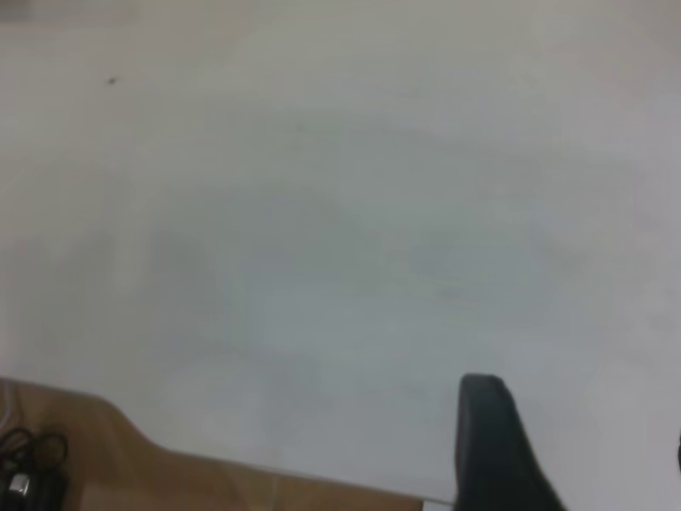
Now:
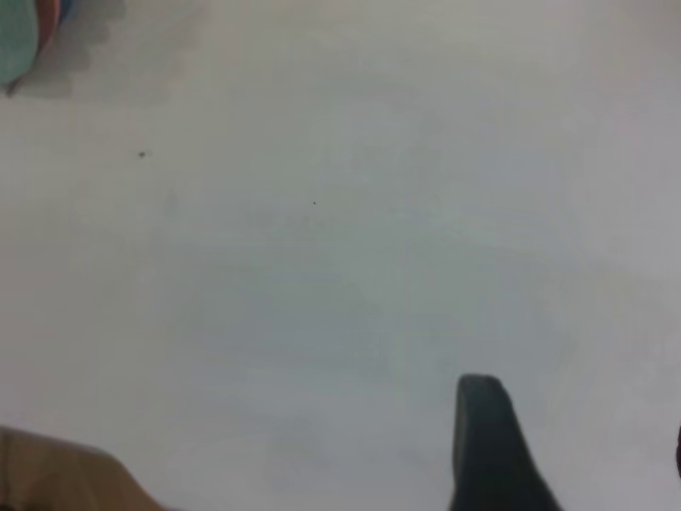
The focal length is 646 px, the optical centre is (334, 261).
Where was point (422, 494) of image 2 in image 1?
[421, 427]
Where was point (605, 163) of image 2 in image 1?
[611, 69]
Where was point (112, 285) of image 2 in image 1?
[91, 226]
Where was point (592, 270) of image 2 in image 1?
[594, 188]
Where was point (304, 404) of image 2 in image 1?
[298, 341]
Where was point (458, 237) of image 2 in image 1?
[453, 159]
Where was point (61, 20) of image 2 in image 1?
out of view
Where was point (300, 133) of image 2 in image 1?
[281, 50]
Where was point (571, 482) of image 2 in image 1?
[571, 409]
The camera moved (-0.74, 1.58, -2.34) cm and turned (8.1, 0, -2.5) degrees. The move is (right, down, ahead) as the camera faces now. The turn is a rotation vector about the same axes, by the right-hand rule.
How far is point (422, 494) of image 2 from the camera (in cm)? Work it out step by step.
Same point in image 1: (421, 427)
Lens distortion: small
Corrected for the turn = (421, 427) rotated by (-8.1, 0, 2.5) degrees = (416, 533)
Shift in y = 533 - 494 = 39 px
Pixels from centre = 533 - 261 = 272 px
Depth = (focal length * move down - pixels from centre * move ahead) / shift = (646 * 1.58 - 272 * (-2.34)) / 39 = (1020.68 - (-636.48)) / 39 = 1657.16 / 39 = 42.5 cm
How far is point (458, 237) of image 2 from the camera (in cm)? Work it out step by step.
Same point in image 1: (453, 159)
Lens distortion: small
Corrected for the turn = (453, 159) rotated by (-8.1, 0, 2.5) degrees = (454, 256)
Shift in y = 256 - 237 = 19 px
Pixels from centre = 256 - 261 = -5 px
Depth = (focal length * move down - pixels from centre * move ahead) / shift = (646 * 1.58 - (-5) * (-2.34)) / 19 = (1020.68 - 11.7) / 19 = 1008.98 / 19 = 53.1 cm
